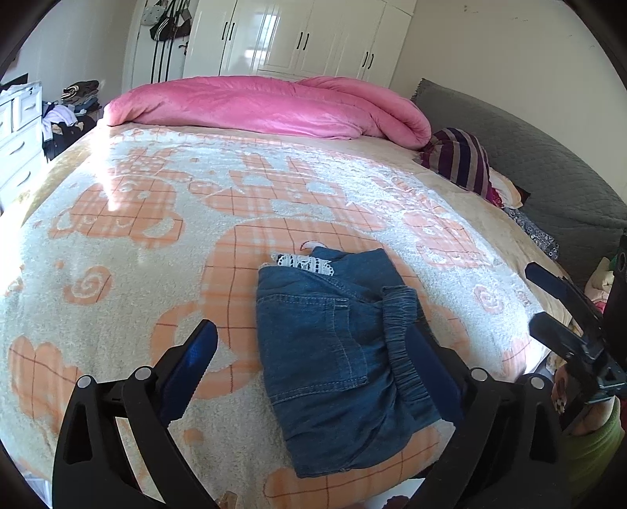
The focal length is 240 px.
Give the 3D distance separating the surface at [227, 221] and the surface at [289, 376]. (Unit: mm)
234 mm
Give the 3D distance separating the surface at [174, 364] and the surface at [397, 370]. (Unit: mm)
159 mm
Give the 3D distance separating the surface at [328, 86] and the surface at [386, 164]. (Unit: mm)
629 mm
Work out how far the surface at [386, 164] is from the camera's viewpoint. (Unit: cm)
76.5 cm
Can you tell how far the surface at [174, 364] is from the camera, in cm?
7.1 cm
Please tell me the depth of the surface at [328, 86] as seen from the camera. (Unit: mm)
1005 mm
